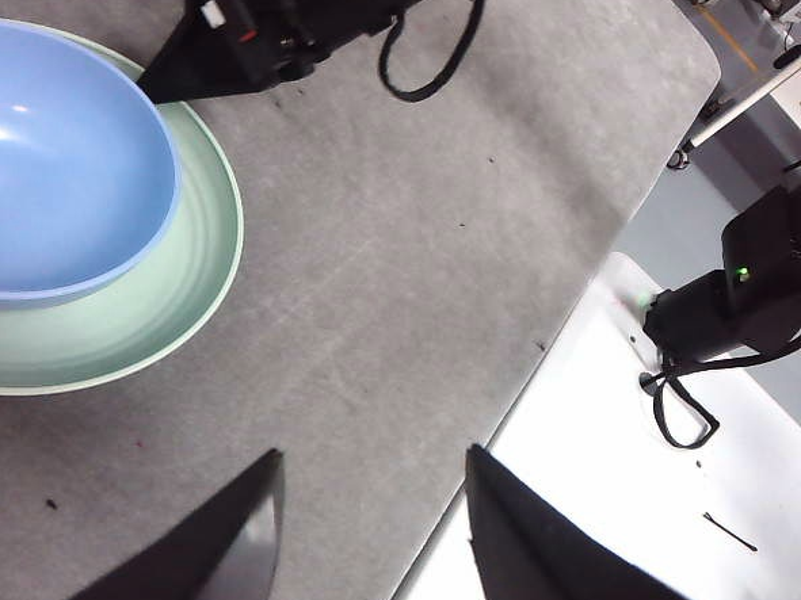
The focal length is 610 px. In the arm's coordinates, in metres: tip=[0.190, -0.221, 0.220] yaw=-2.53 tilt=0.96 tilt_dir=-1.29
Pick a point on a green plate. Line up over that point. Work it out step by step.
Green plate: at (91, 340)
Going straight down, the gripper lands at: (197, 584)
Error right in the image: about -0.067 m
Error up in the image: about 0.100 m
Image right, in the arm's axes = (cos(yaw), sin(yaw)) = (cos(-2.53), sin(-2.53)) = (-0.819, -0.574)
Image up, in the arm's axes = (-sin(yaw), cos(yaw)) = (0.574, -0.819)
Move = error right * image right + error up * image up = -0.067 * (-0.819, -0.574) + 0.100 * (0.574, -0.819) = (0.112, -0.043) m
New position = tip + move = (0.190, -0.221) + (0.112, -0.043) = (0.302, -0.264) m
Length of the move = sqrt(0.112^2 + (-0.043)^2) = 0.120 m
Lined up to begin with (within 0.02 m)? 0.120 >= 0.02, so no
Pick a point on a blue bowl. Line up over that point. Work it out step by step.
Blue bowl: at (58, 178)
Going straight down, the gripper lands at: (197, 584)
Error right in the image: about -0.100 m
Error up in the image: about 0.183 m
Image right, in the arm's axes = (cos(yaw), sin(yaw)) = (cos(-2.53), sin(-2.53)) = (-0.819, -0.574)
Image up, in the arm's axes = (-sin(yaw), cos(yaw)) = (0.574, -0.819)
Move = error right * image right + error up * image up = -0.100 * (-0.819, -0.574) + 0.183 * (0.574, -0.819) = (0.187, -0.092) m
New position = tip + move = (0.190, -0.221) + (0.187, -0.092) = (0.377, -0.313) m
Length of the move = sqrt(0.187^2 + (-0.092)^2) = 0.208 m
Lined up to begin with (within 0.02 m)? 0.208 >= 0.02, so no
